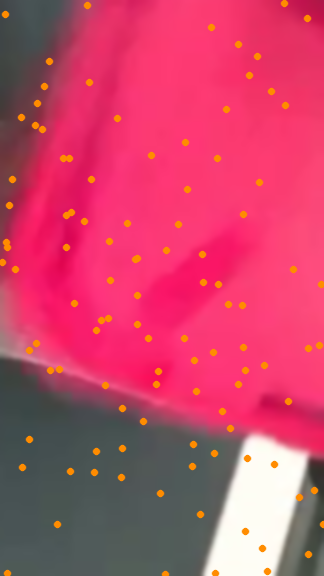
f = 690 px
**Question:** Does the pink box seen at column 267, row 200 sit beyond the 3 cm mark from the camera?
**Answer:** yes

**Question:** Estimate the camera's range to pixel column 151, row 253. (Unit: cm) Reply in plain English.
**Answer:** Relative to the camera, pixel column 151, row 253 sits at a depth of 6 cm.

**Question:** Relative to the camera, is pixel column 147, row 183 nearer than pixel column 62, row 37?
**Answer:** yes

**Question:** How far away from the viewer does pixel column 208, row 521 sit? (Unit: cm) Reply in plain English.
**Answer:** Pixel column 208, row 521 sits 16 cm from the camera.

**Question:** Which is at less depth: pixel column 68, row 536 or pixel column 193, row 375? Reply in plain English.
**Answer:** Of the two, pixel column 68, row 536 and pixel column 193, row 375, the one nearest the camera is pixel column 193, row 375.

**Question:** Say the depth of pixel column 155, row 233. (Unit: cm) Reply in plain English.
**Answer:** The distance from the camera to pixel column 155, row 233 is 6 cm.

